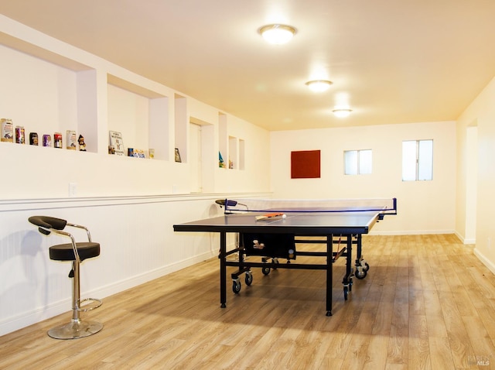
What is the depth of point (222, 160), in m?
6.910
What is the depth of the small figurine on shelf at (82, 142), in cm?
397.7
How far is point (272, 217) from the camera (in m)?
3.729
